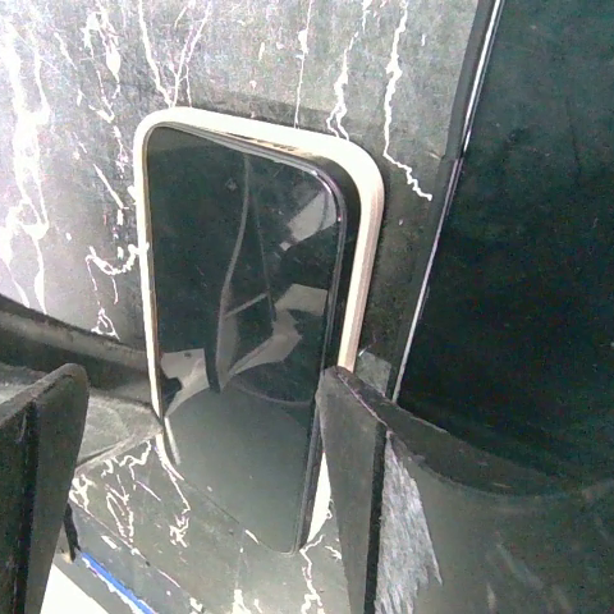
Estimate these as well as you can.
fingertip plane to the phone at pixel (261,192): 3.2 cm
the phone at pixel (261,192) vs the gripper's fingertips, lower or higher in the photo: Higher
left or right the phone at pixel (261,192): Right
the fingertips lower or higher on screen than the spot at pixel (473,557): Higher
